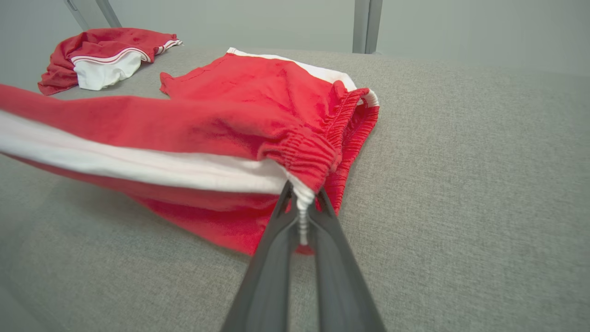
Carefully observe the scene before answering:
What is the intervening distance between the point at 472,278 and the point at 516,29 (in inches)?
26.31

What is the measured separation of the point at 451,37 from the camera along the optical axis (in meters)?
0.556

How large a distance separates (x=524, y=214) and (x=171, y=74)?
45.2cm

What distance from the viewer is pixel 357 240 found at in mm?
153

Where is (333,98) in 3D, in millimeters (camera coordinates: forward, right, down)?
(219, 37, -65)

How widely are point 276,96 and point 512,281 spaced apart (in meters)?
0.243

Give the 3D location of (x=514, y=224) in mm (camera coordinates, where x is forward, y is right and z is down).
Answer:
(147, 147, 40)

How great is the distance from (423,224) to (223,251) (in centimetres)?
14.1

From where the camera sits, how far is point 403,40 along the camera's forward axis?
602 mm

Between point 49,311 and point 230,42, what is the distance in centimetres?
80.8

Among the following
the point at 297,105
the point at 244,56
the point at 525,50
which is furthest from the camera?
the point at 525,50

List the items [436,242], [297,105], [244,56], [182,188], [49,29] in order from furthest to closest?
[49,29] → [244,56] → [297,105] → [436,242] → [182,188]

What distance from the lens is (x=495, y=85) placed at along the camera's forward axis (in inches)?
10.17

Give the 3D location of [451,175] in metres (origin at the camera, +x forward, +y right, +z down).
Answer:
(0.176, 0.123, 0.008)

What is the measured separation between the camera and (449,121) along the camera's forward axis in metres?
0.218

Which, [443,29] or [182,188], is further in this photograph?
[443,29]

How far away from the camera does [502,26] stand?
19.76 inches

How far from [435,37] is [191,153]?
0.696 meters

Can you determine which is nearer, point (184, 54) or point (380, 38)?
point (184, 54)

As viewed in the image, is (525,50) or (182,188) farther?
(525,50)

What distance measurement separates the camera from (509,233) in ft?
0.471

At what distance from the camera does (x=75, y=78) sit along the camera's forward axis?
0.392 metres

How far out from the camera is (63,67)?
1.280 feet
